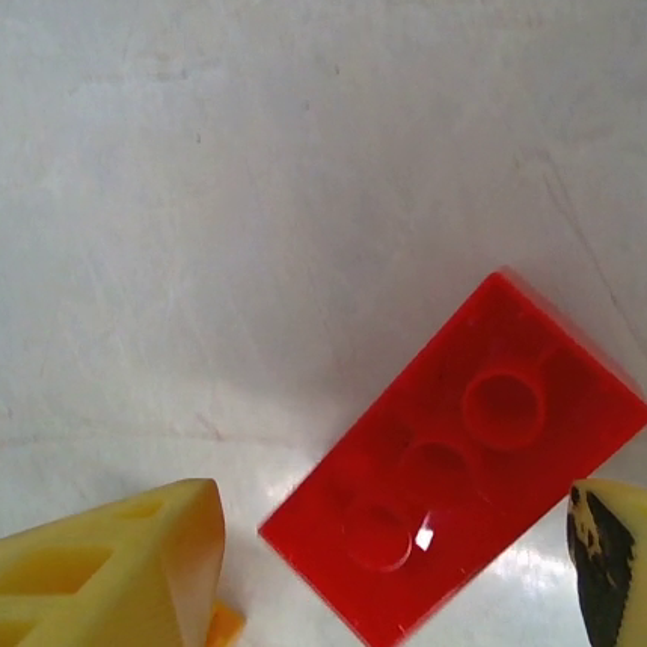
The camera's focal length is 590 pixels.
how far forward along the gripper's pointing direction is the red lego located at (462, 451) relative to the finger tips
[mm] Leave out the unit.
8

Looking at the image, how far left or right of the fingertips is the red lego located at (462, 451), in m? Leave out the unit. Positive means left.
-0.011

